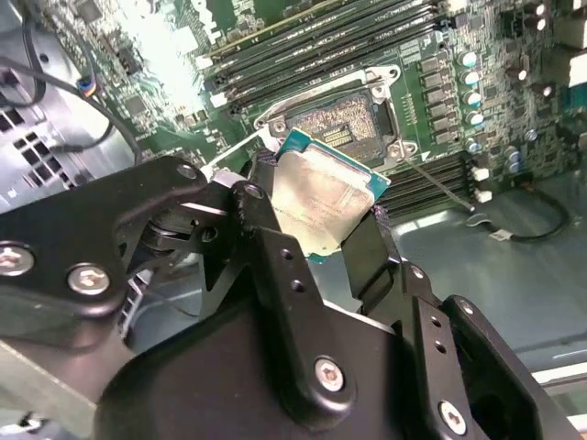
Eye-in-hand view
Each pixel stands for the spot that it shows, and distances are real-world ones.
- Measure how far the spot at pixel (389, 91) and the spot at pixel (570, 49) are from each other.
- 4 inches
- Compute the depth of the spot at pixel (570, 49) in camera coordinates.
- 8 inches
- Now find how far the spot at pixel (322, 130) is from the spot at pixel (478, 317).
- 7 inches
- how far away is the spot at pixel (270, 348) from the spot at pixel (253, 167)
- 3 inches
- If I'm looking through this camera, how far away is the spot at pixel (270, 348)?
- 3 inches
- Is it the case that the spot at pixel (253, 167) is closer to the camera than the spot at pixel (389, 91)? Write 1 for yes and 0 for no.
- 1
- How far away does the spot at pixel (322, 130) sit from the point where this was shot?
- 10 inches
